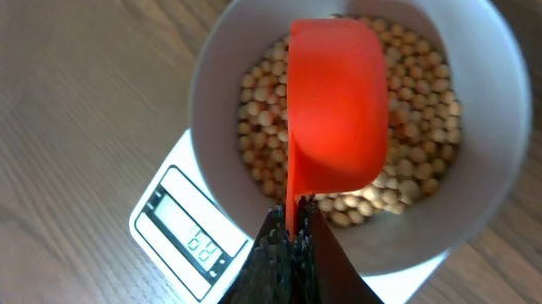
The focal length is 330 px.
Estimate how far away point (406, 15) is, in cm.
14.3
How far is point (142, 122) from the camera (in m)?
0.243
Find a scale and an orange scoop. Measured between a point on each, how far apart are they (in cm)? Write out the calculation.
Scale: pixel (189, 237), depth ≈ 20.2 cm
Orange scoop: pixel (336, 67), depth ≈ 9.8 cm
Offset across the image ≈ 11.5 cm
Depth offset = 20.2 − 9.8 = 10.4 cm
Total distance = √(offset across the image² + depth offset²) = √(11.5² + 10.4²) = 15.5 cm
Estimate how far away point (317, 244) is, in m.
0.073
